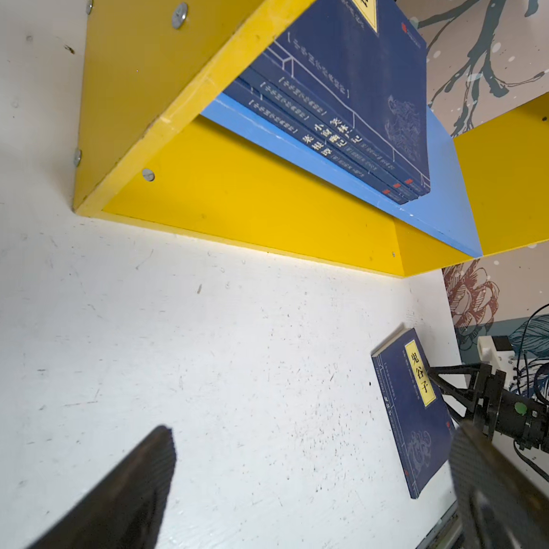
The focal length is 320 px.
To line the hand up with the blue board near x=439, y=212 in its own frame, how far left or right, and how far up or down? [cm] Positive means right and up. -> [15.1, -3.8]
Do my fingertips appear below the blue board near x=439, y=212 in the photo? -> yes
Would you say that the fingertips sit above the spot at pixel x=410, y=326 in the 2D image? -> no
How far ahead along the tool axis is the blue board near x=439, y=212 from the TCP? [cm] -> 28.9
